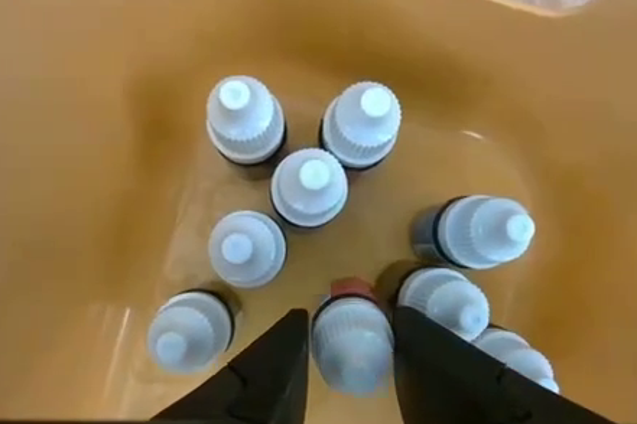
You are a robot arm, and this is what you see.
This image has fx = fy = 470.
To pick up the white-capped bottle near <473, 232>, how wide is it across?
0.7 in.

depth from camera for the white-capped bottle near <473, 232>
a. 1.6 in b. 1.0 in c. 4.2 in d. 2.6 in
c. 4.2 in

